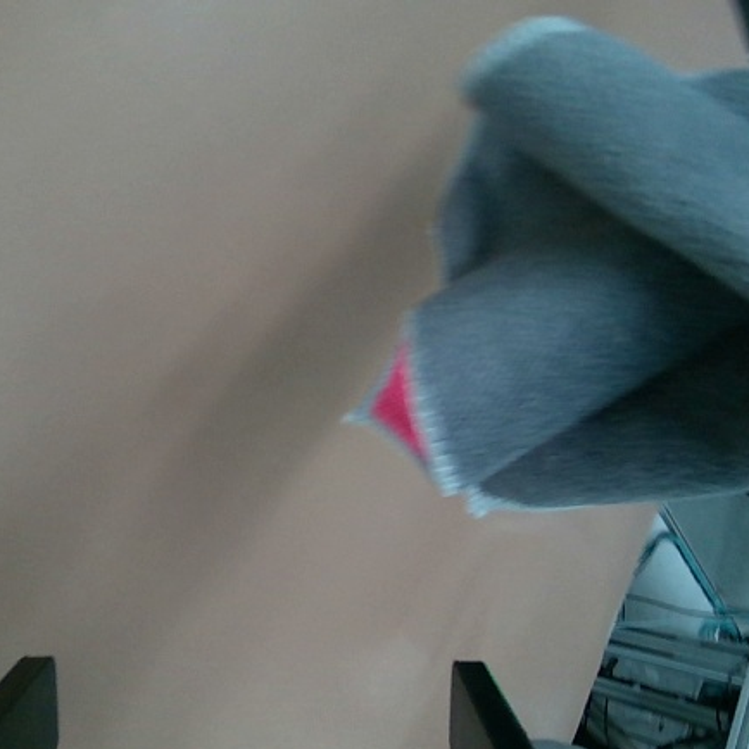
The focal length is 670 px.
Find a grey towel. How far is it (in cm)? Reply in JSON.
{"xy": [629, 337], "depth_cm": 19.0}
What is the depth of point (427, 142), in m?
0.693
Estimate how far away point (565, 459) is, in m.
0.204
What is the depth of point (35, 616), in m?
0.447
